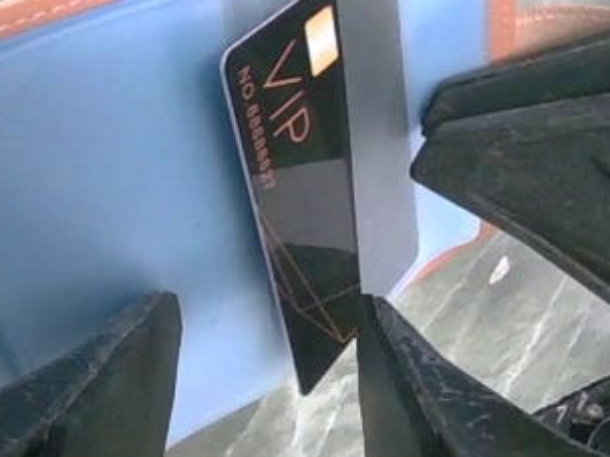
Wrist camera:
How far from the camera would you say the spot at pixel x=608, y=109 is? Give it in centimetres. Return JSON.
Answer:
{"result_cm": 14.6}
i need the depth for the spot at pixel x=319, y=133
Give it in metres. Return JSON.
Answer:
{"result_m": 0.152}
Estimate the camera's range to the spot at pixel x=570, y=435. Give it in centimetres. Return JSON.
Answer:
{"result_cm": 35.1}
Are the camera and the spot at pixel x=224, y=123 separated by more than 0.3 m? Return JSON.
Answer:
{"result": false}
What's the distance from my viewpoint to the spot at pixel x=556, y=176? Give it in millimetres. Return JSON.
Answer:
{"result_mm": 157}
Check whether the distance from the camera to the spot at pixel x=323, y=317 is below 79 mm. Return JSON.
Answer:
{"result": false}
